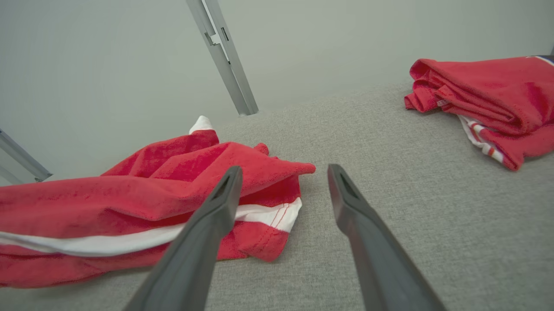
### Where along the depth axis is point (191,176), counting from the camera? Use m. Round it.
Approximately 0.20 metres.

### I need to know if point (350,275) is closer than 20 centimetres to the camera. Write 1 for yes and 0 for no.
1

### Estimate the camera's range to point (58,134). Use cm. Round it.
The depth is 84 centimetres.

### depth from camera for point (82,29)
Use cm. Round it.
The camera is 60 centimetres from point (82,29).

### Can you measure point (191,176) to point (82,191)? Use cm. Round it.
Roughly 9 centimetres in a straight line.

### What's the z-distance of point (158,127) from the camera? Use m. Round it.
Roughly 0.81 metres.

